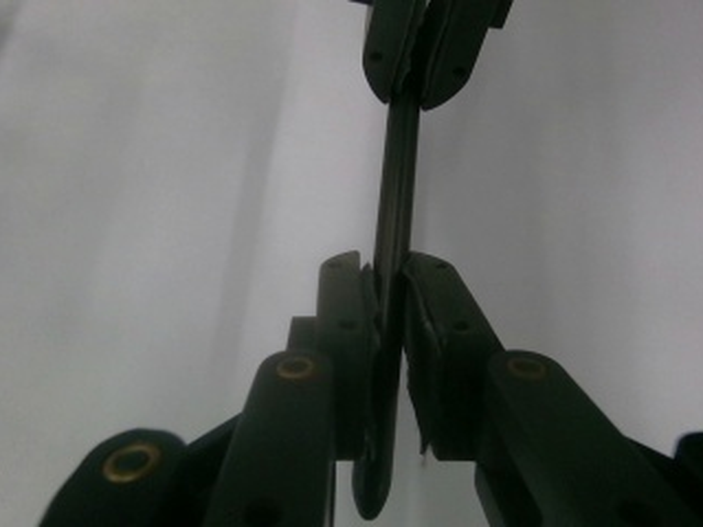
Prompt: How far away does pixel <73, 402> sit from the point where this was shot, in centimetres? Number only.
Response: 14.6

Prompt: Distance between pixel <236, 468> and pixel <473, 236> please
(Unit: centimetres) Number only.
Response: 14.1

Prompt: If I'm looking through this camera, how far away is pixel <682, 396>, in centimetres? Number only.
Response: 16.6

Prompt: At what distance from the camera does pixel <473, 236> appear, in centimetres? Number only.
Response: 17.7

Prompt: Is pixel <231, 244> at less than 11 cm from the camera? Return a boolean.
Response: False

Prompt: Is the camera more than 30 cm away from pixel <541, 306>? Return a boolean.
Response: False

